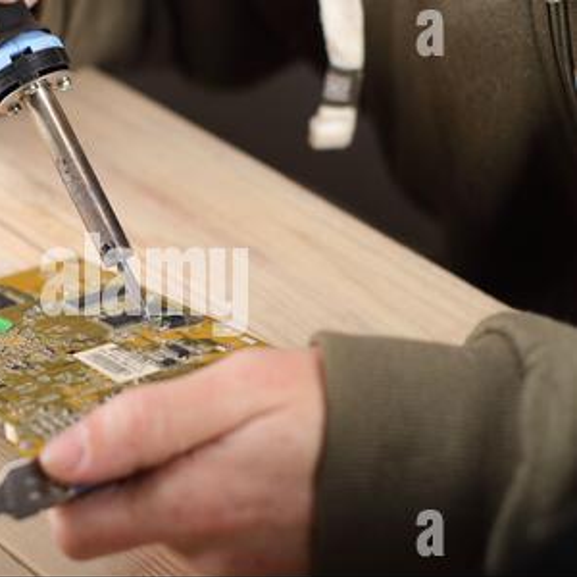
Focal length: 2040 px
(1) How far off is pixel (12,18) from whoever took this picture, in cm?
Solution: Estimated at 85.7 centimeters.
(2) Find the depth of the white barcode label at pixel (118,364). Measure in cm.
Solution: Maybe 79.3 centimeters.
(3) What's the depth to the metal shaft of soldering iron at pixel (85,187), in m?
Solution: 0.847 meters from the camera.
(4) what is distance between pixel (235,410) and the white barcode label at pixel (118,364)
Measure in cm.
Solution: Just about 9.5 centimeters.
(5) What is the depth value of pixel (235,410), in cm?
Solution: Its depth is about 70.8 centimeters.
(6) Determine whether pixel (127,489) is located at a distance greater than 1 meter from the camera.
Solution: no
